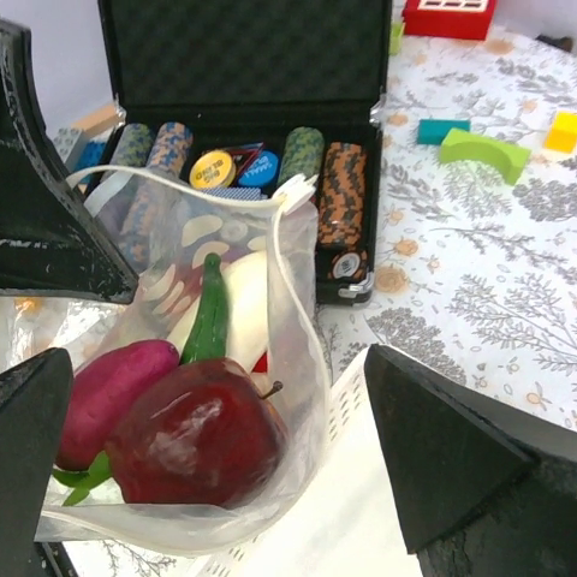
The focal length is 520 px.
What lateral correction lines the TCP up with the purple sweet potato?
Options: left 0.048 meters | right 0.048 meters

left 0.048 meters

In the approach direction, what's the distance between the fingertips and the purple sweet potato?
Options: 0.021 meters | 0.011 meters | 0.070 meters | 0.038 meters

0.070 meters

